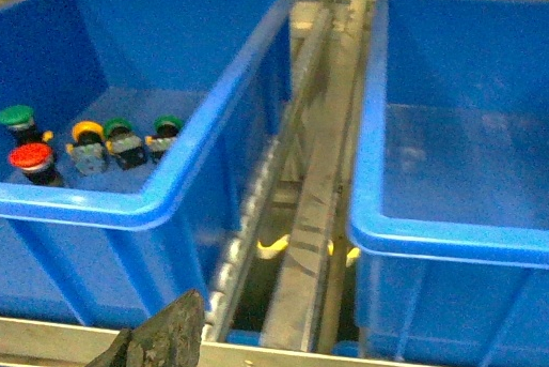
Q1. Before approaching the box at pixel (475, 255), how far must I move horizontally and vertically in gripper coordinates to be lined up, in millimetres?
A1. right by 68 / down by 69

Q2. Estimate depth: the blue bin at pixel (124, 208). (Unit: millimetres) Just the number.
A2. 259

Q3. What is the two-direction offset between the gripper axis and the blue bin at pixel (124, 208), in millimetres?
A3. left by 139 / down by 57

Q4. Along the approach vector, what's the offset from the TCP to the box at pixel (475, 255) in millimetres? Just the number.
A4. 115

